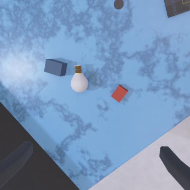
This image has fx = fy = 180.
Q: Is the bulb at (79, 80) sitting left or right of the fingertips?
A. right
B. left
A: B
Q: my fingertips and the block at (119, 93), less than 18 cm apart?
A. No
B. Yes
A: A
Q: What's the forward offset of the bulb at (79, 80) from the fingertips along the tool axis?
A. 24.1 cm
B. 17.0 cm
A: A
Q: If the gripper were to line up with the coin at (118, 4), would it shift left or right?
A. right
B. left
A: A
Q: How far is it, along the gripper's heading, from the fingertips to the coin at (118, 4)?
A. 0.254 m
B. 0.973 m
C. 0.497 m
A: A
